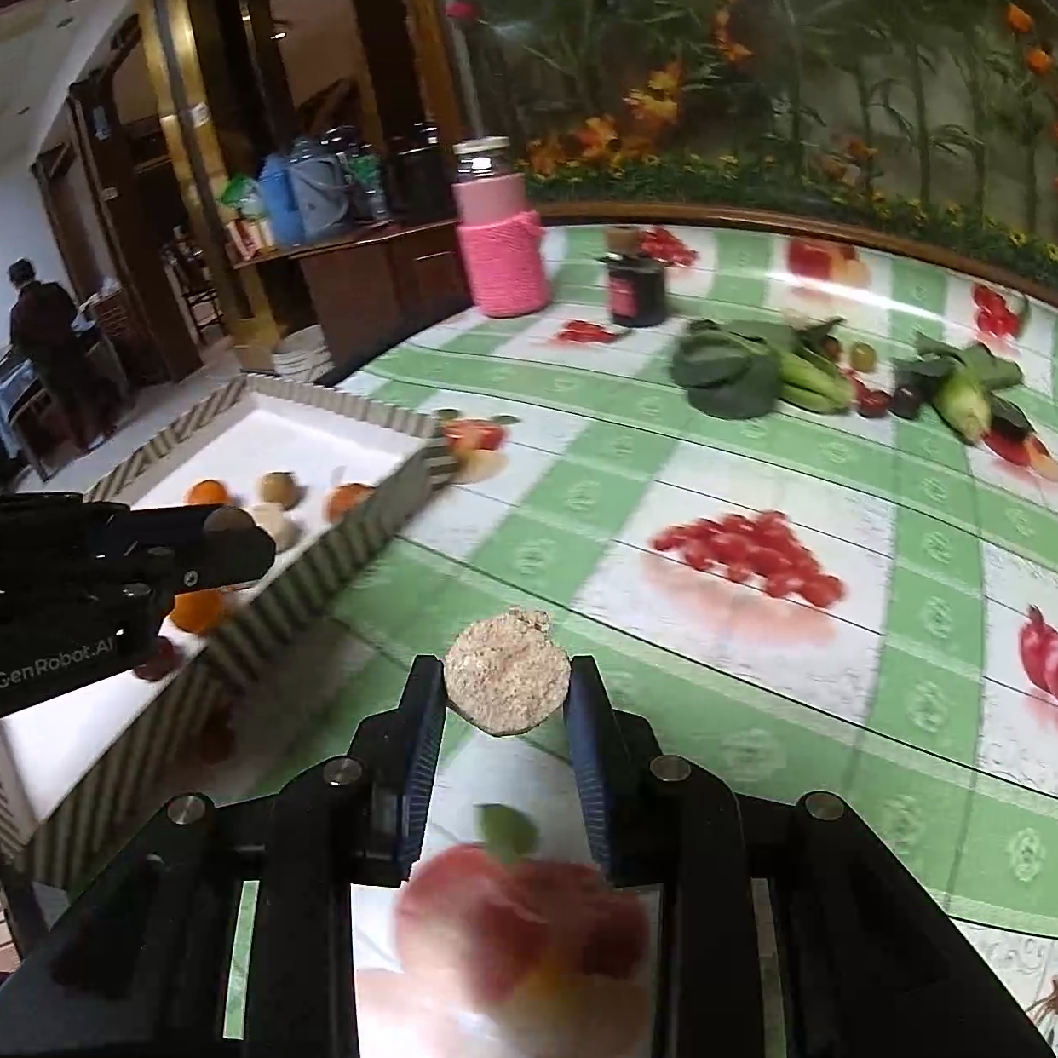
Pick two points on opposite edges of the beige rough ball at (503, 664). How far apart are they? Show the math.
Actual size ~ 2.8 cm
Edges: (485, 618), (529, 730)
Size in the image = sqrt((529 - 485)**2 + (730 - 618)**2) = 120 px
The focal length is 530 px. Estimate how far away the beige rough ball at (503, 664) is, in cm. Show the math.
Depth = focal length * actual size / size in the image = 530 * 2.8 / 120 = 12.4 cm
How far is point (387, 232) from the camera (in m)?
1.326
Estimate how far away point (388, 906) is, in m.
0.141
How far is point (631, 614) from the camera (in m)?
0.218
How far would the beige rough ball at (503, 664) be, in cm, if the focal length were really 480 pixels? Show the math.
Depth = focal length * actual size / size in the image = 480 * 2.8 / 120 = 11.2 cm
